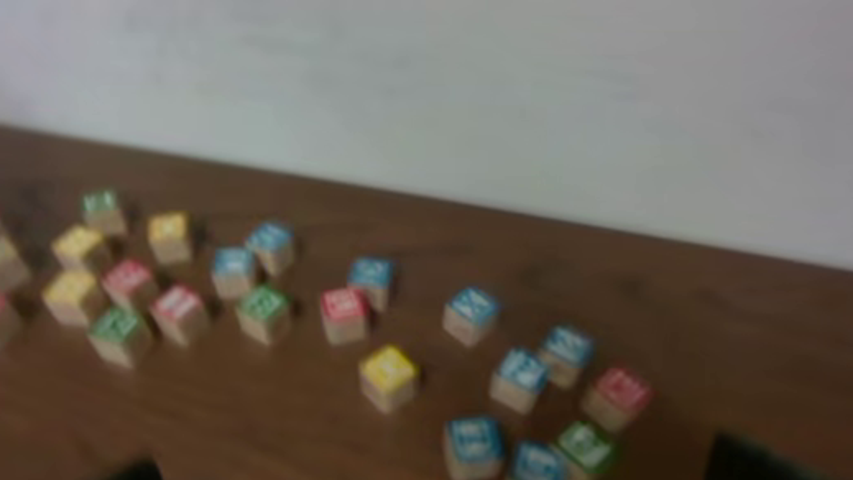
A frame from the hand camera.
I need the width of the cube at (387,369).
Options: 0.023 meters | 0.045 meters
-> 0.045 meters
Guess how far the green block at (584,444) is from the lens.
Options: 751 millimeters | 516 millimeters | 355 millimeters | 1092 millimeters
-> 355 millimeters
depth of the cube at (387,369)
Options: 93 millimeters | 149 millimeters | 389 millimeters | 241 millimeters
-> 389 millimeters
